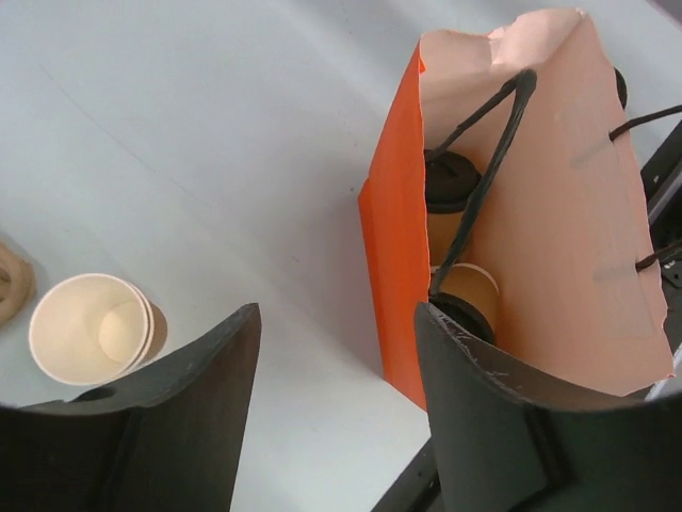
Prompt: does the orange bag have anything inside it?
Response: Yes, there are brown items with black tops inside it.

Prompt: Please compute the straight-line distance between the bag seen at (394, 245) and the spot at pixel (523, 496). A rough figure will do.
Response: Around 0.24 m

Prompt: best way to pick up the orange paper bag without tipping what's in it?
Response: Grab it by the dark cord handles and lift slowly straight up, keeping it upright.

Prompt: Check: the bag seen at (394, 245) nearer than 0.5 m to camera? Yes or no?
Response: Yes

Prompt: What's the distance from my viewpoint to the spot at pixel (504, 434)? A rough figure will do.
Response: Around 0.07 m

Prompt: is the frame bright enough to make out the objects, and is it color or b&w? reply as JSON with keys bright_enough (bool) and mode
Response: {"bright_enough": true, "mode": "color"}

